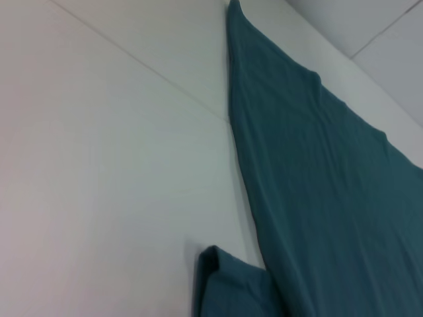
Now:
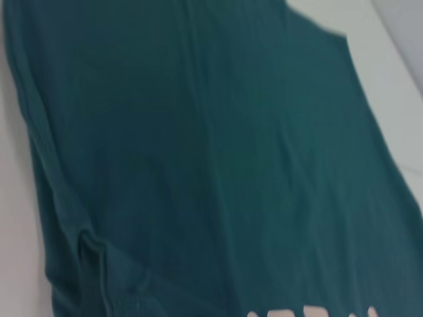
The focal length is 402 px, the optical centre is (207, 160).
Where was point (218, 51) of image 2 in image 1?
[348, 162]
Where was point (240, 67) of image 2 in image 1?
[364, 178]
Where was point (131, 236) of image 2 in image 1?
[321, 281]
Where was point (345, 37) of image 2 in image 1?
out of view
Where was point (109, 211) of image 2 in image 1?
[305, 257]
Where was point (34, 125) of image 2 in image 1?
[255, 182]
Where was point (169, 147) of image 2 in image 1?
[331, 224]
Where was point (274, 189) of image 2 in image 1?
[406, 283]
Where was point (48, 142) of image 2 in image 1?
[264, 196]
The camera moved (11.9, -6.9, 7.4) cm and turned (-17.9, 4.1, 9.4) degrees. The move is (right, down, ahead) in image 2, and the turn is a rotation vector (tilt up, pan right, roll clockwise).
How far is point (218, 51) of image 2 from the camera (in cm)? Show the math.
Same point in image 1: (348, 162)
Lens distortion: small
Without the rotation = (348, 162) rotated by (17.9, -4.1, -9.4) degrees = (311, 12)
Shift in x = 311 - 218 = 93 px
Pixels from centre = 311 - 207 = 104 px
Depth = (focal length · move right - pixels from centre · move ahead) / shift = (402 · 11.9 - 104 · 7.4) / 93 = (4783.8 - 769.6) / 93 = 4014.2 / 93 = 43.2 cm
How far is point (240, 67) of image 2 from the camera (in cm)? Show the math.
Same point in image 1: (364, 178)
Lens distortion: small
Without the rotation = (364, 178) rotated by (17.9, -4.1, -9.4) degrees = (328, 27)
Shift in x = 328 - 240 = 88 px
Pixels from centre = 328 - 207 = 121 px
Depth = (focal length · move right - pixels from centre · move ahead) / shift = (402 · 11.9 - 121 · 7.4) / 88 = (4783.8 - 895.4) / 88 = 3888.4 / 88 = 44.2 cm
